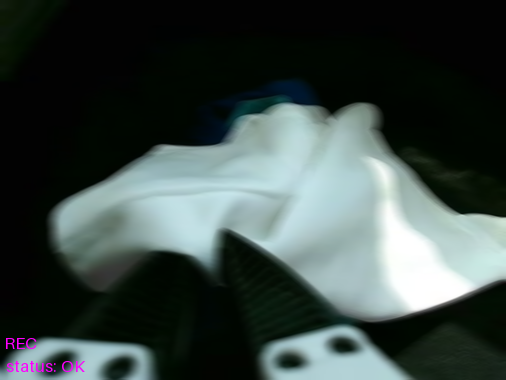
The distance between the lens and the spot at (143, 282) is 10.3 cm.
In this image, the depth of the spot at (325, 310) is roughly 9.2 cm.
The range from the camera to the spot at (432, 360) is 29.0 cm.
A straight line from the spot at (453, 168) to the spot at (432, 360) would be 16.7 cm long.
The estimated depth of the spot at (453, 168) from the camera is 33.4 cm.
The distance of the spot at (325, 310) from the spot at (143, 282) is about 5.1 cm.
